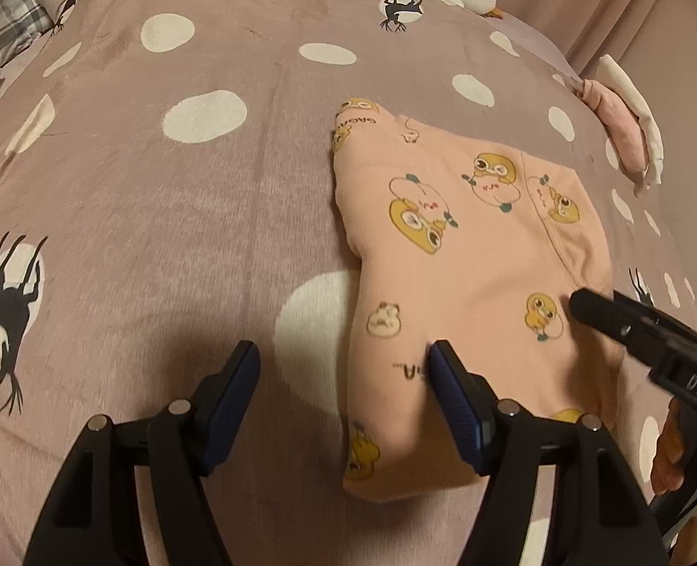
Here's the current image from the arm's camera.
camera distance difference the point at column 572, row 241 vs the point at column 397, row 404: 6.0 centimeters
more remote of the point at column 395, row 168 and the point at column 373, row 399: the point at column 395, row 168
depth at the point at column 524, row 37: 61.4 centimeters
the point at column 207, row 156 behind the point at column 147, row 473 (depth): 8.2 centimeters
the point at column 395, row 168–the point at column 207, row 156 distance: 11.8 centimeters
